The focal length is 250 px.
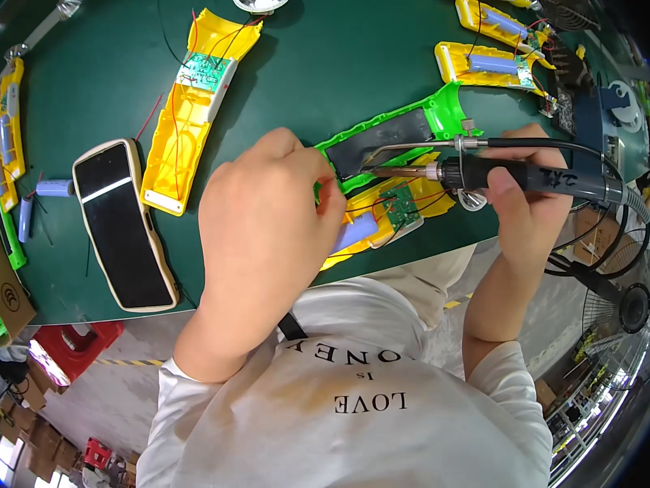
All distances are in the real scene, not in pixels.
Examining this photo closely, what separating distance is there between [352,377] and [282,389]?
6.7 centimetres

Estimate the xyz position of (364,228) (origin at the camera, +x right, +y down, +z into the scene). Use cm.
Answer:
(3.0, -1.1, 18.7)

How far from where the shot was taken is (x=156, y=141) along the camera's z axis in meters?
0.146

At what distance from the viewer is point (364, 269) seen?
23.6 centimetres

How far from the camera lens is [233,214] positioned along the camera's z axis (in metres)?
0.119

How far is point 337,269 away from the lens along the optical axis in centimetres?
22.9

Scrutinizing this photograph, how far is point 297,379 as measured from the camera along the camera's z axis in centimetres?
21.2

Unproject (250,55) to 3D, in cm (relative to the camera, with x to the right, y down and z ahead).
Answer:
(-5.1, -13.8, 14.1)

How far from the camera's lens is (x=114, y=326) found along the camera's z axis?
3.159ft

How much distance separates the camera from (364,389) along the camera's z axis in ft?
0.646

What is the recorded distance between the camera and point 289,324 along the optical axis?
0.324 metres

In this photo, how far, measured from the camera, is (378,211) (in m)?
0.190

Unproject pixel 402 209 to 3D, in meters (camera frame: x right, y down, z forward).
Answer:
(0.061, -0.027, 0.192)
